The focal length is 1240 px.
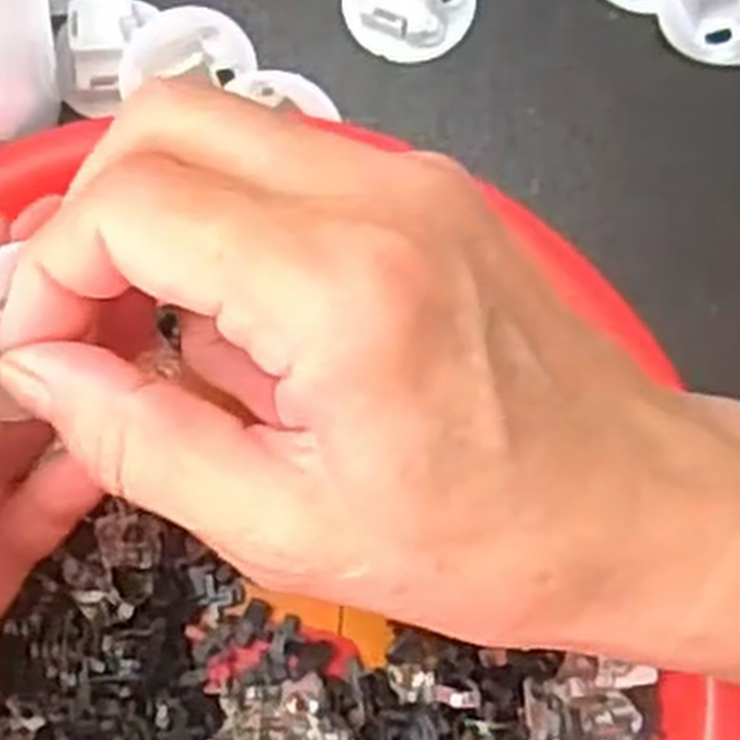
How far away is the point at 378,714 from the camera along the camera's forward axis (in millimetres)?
275

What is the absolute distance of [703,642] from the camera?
0.703ft

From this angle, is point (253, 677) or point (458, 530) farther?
point (253, 677)

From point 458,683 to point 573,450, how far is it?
9.1 cm

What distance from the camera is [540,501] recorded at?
0.653 feet

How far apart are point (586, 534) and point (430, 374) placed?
39 mm

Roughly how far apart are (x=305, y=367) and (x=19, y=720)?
131 mm

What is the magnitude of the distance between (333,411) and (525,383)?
3.2 cm

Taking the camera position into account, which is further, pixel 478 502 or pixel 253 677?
pixel 253 677

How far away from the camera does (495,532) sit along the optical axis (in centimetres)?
19.9

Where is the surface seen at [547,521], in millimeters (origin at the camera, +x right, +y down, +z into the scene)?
(28, 24, 199)

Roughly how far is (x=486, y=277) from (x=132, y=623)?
129 millimetres

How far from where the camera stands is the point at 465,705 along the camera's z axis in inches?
10.62

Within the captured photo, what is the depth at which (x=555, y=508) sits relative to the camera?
0.200m

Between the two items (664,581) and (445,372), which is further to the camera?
(664,581)

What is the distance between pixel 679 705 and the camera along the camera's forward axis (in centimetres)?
26.9

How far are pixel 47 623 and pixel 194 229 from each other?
0.124m

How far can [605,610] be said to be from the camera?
0.691 ft

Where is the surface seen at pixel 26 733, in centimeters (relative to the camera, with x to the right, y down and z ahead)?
(-7.4, 7.9, 26.8)

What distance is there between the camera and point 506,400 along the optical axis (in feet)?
0.636

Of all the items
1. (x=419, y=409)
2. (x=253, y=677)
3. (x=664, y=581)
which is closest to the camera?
(x=419, y=409)

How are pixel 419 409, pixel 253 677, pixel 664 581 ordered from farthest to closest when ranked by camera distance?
pixel 253 677 → pixel 664 581 → pixel 419 409

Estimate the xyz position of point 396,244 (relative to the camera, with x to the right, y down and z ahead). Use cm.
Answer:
(0.4, -1.8, 18.1)
